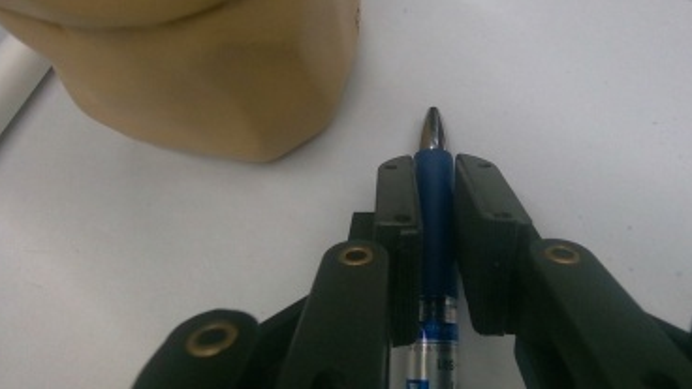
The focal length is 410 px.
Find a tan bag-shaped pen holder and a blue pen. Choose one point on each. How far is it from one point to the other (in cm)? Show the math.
Tan bag-shaped pen holder: pixel (194, 31), depth ≈ 6.8 cm
Blue pen: pixel (431, 354), depth ≈ 7.7 cm
Gap in the image plane ≈ 7.1 cm
Depth gap = 7.7 - 6.8 = 0.9 cm
Total distance = √(gap in the image plane² + depth gap²) = √(7.1² + 0.9²) = 7.2 cm
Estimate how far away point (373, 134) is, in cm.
12.3
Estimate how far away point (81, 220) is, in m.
0.111
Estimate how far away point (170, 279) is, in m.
0.104
